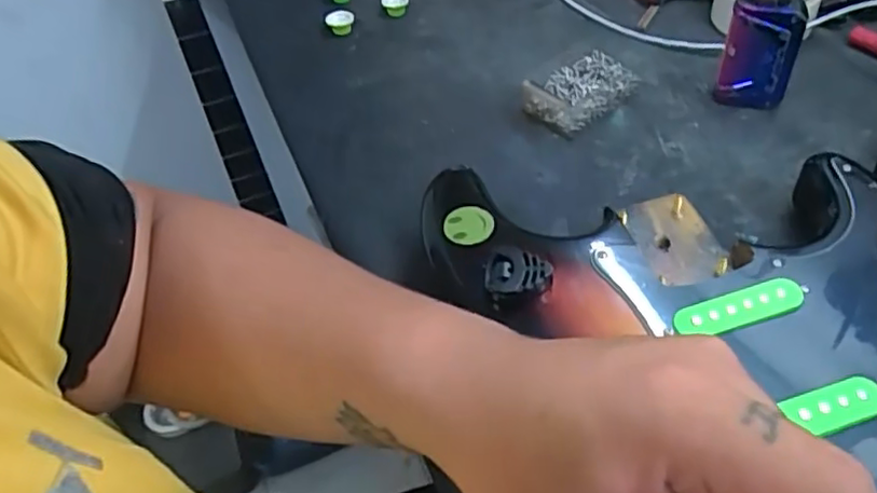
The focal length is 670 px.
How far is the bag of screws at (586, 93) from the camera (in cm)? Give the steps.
Endpoints: (530, 116), (632, 71)
True size ≈ 8.9 cm
Apparent size = √((632 − 530)² + (116 − 71)²) = 111 px
Depth = focal length × true size ÷ apparent size = 670 × 8.9 ÷ 111 = 53.7 cm
